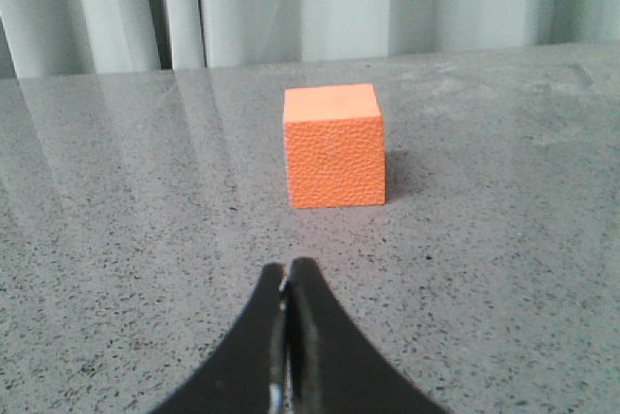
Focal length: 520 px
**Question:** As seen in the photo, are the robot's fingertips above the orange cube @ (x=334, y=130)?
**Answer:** No.

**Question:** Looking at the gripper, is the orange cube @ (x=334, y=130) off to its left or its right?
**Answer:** Right.

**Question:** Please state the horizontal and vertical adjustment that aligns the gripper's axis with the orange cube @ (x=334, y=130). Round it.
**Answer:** 0.02 meters to the right; 0.02 meters down.

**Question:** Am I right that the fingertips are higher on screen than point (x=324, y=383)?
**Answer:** Yes.

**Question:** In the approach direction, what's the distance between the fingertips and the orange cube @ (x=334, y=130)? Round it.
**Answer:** 0.19 meters.

